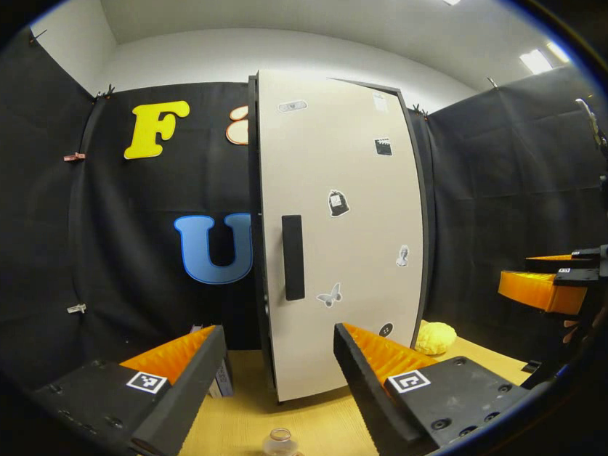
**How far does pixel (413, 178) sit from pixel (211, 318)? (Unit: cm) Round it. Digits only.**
87

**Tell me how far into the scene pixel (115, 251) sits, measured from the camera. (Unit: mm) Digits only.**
675

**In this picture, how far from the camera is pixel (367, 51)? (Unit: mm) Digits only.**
1080

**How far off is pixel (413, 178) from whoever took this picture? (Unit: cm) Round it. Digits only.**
48

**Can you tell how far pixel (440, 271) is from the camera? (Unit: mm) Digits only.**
1073

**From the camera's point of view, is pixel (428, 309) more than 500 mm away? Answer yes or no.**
yes

